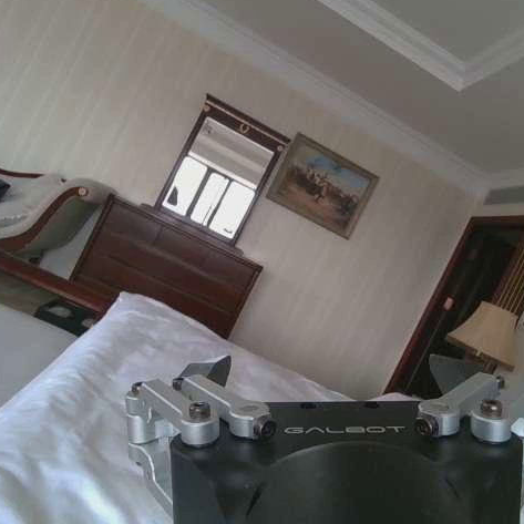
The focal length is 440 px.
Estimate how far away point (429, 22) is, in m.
2.510
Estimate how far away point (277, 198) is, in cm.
358.5
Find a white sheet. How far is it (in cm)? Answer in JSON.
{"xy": [45, 462], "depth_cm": 59.3}
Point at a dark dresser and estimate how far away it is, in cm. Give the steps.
Pixel: (140, 252)
Opposite edges: (91, 236), (246, 298)
Apparent size = sqrt((246 - 91)^2 + (298 - 236)^2) = 167 px
Real size ≈ 111.9 cm
Distance from the camera = focal length * real size / apparent size = 440 * 111.9 / 167 = 294.8 cm
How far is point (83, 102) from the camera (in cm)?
323.2
